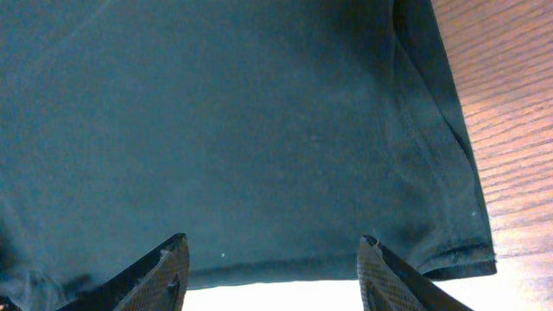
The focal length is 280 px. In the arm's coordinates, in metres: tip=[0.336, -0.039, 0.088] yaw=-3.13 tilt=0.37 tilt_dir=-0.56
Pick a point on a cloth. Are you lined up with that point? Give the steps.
Cloth: at (244, 123)
Going straight down, the gripper lands at: (321, 173)
Error right in the image ~ -0.056 m
Error up in the image ~ 0.031 m
Image right, in the arm's axes = (cos(yaw), sin(yaw)) = (cos(-3.13), sin(-3.13)) = (-1.000, -0.012)
Image up, in the arm's axes = (-sin(yaw), cos(yaw)) = (0.012, -1.000)
Move = error right * image right + error up * image up = -0.056 * (-1.000, -0.012) + 0.031 * (0.012, -1.000) = (0.056, -0.030) m
Goal = tip + move = (0.336, -0.039) + (0.056, -0.030) = (0.392, -0.069) m
Distance to move = sqrt(0.056**2 + (-0.030)**2) = 0.064 m
Lined up (within 0.02 m)? 0.064 >= 0.02, so no
